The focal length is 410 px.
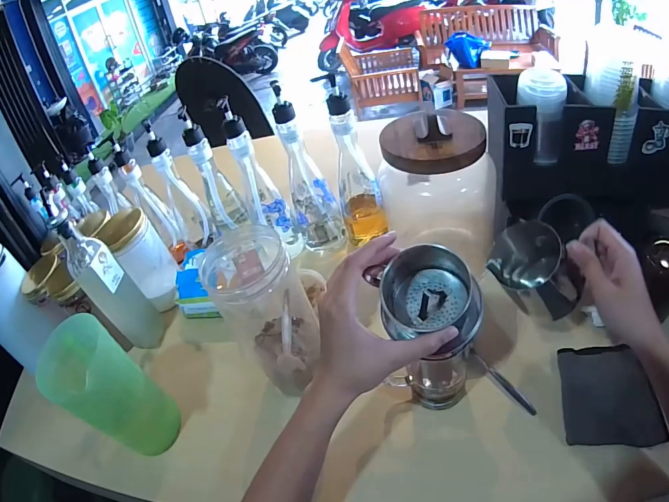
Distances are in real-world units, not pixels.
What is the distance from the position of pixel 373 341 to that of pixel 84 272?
416mm

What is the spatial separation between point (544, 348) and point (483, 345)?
79 millimetres

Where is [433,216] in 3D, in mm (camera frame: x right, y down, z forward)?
(149, -52, 606)

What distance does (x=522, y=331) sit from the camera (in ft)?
1.554

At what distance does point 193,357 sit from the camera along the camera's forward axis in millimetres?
580

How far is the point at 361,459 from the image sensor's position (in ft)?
1.351

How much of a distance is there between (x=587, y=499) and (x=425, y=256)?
1.287 ft

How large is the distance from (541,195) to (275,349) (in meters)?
0.380

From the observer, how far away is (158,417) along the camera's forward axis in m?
0.464

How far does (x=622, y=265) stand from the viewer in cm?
28.0

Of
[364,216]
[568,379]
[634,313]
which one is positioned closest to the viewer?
[634,313]

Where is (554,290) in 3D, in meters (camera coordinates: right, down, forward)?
(0.231, 0.040, 0.385)

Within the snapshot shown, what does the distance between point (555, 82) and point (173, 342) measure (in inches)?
25.72

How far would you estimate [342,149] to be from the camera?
1.817 feet

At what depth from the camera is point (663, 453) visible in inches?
12.07

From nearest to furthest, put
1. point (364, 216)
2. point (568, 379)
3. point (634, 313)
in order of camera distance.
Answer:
point (634, 313), point (568, 379), point (364, 216)

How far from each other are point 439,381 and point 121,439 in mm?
387

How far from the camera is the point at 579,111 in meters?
0.393

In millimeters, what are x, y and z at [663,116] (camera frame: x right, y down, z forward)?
(400, -180, 367)

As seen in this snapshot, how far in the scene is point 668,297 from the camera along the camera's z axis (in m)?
0.367

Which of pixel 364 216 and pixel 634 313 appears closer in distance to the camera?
pixel 634 313

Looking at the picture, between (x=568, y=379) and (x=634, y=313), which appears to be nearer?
(x=634, y=313)
